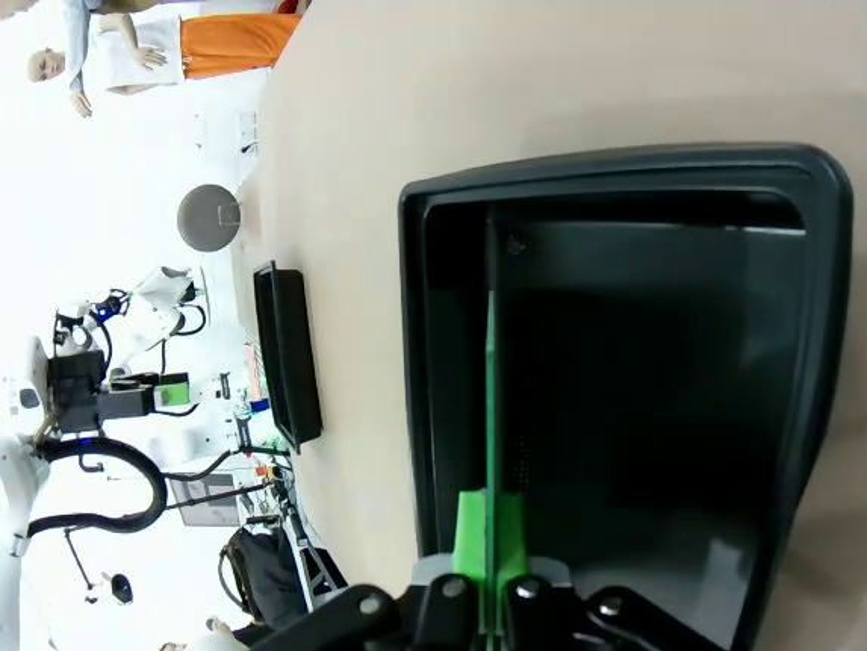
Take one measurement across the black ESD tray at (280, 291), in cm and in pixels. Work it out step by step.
True size: about 17.4 cm
Opposite edges: (275, 261), (299, 445)
Size in the image = sqrt((299 - 275)^2 + (445 - 261)^2) = 186 px
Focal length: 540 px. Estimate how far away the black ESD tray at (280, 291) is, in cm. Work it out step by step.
Distance from the camera = focal length * true size / size in the image = 540 * 17.4 / 186 = 50.5 cm
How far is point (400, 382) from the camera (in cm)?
31.4
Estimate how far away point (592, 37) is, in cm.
13.6
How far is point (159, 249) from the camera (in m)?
2.624
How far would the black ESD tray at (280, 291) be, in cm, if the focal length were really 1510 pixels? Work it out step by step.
Distance from the camera = focal length * true size / size in the image = 1510 * 17.4 / 186 = 141.3 cm
